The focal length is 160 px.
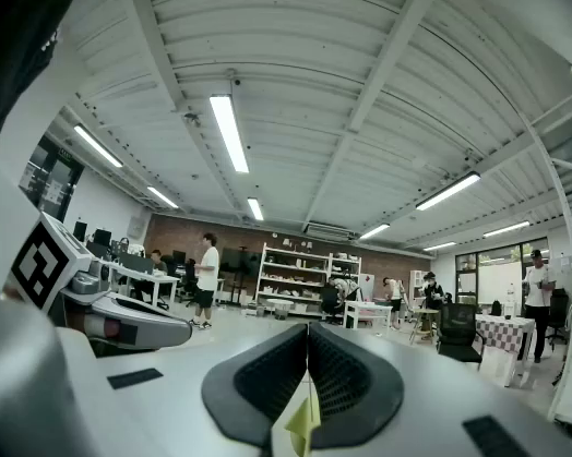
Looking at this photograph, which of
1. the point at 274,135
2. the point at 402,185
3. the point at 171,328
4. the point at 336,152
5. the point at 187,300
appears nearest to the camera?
the point at 171,328

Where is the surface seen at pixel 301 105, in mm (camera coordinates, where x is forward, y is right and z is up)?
(1601, 137, 1353)

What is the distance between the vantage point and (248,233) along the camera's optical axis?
16.764 ft

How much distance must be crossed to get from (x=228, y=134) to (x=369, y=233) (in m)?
3.737

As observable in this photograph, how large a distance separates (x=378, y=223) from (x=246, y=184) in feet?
11.007

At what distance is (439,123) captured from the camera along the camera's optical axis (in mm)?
1202

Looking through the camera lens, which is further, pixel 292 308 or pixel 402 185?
pixel 292 308

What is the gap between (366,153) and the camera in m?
2.015

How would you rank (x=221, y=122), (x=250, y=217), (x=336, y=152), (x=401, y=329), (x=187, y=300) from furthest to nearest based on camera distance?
(x=250, y=217) → (x=187, y=300) → (x=401, y=329) → (x=336, y=152) → (x=221, y=122)

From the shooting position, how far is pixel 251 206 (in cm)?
355.4

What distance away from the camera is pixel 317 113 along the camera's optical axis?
1667mm

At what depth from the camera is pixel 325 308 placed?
397.9cm

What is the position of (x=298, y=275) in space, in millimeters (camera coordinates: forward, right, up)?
(4654, 349, -1360)

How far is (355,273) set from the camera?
4.548m

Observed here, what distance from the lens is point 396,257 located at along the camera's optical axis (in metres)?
4.691

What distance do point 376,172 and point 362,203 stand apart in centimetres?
105.8

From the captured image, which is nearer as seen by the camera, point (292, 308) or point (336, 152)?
point (336, 152)

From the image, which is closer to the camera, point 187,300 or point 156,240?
point 187,300

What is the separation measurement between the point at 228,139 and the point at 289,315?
14.327 ft

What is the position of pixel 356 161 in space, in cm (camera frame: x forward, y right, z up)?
(222.9, 101.1, 100.2)

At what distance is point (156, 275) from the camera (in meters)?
2.234

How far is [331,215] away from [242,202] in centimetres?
235.0

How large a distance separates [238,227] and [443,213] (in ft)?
18.034
